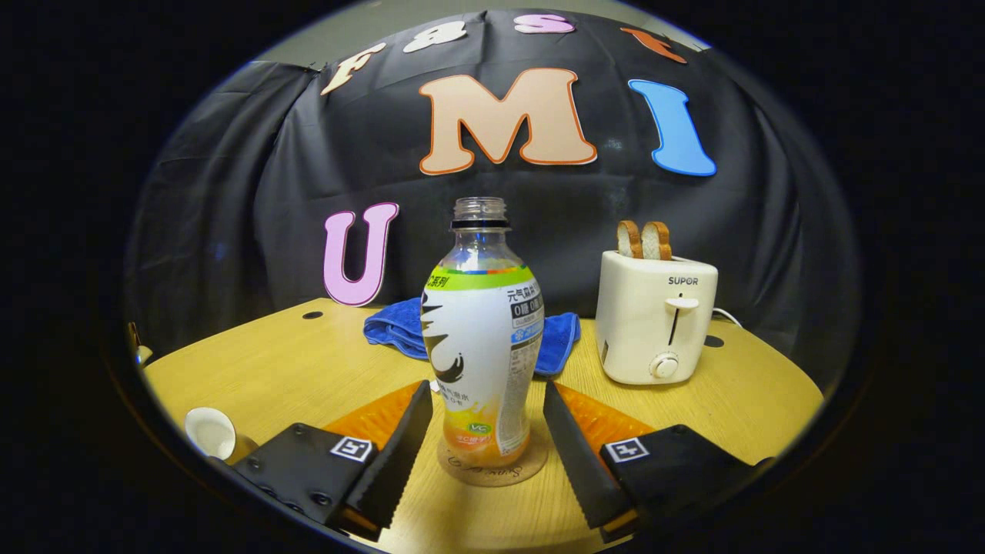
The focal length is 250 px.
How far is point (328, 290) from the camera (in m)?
0.68
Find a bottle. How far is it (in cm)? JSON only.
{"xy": [480, 298], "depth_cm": 10.8}
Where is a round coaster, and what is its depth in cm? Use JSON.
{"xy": [521, 468], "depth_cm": 15.4}
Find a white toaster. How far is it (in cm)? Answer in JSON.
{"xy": [655, 291], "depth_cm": 22.4}
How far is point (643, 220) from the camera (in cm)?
45.8
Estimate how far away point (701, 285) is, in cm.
19.9
